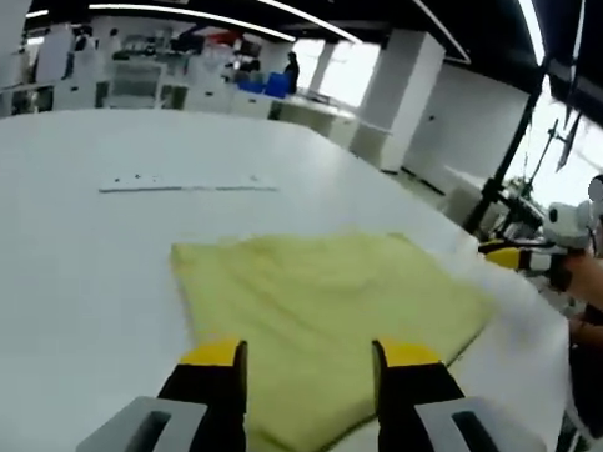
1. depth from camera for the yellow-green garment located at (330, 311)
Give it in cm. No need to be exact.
around 23 centimetres
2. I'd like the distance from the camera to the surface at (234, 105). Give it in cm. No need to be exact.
around 208 centimetres
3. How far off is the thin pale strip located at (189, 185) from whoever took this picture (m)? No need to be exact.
around 0.36 metres
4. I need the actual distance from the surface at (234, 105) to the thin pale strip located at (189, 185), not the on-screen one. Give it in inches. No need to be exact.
around 80 inches
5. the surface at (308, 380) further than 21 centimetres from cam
no
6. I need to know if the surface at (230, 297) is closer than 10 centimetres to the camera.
no
